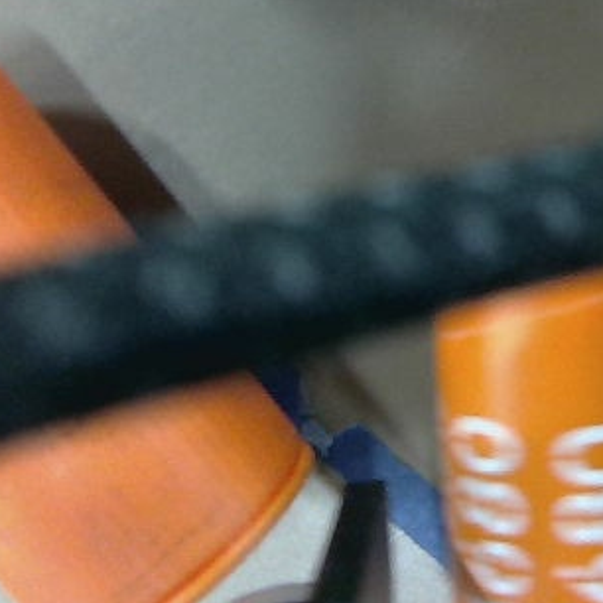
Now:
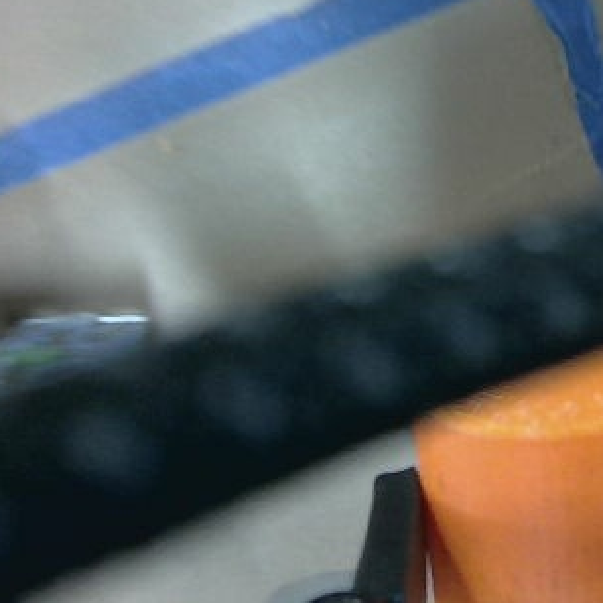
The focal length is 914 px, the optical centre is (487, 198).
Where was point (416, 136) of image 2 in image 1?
out of view
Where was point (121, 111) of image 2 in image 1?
out of view
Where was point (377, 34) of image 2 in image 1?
out of view
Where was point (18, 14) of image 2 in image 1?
out of view
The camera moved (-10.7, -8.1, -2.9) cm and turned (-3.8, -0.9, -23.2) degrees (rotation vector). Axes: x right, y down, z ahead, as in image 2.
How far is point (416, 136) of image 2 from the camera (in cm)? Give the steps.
Match in image 1: out of view, so can't triangulate
Estimated depth ≈ 17.9 cm
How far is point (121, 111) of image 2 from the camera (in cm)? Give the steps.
Match in image 1: out of view, so can't triangulate
Estimated depth ≈ 17.6 cm
